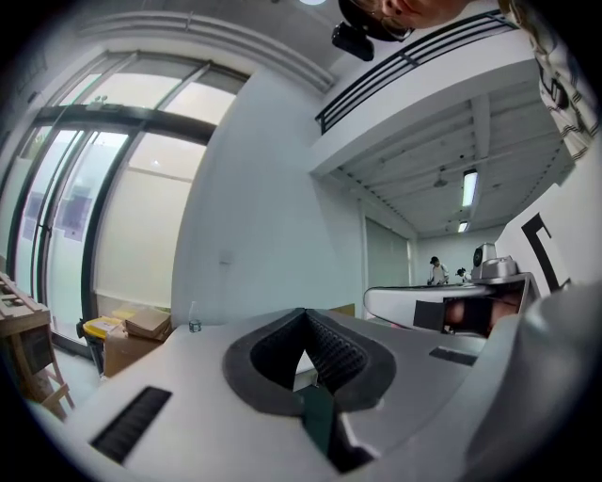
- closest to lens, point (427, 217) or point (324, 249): point (324, 249)
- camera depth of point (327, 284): 1.59 metres
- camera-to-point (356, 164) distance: 1.81 metres
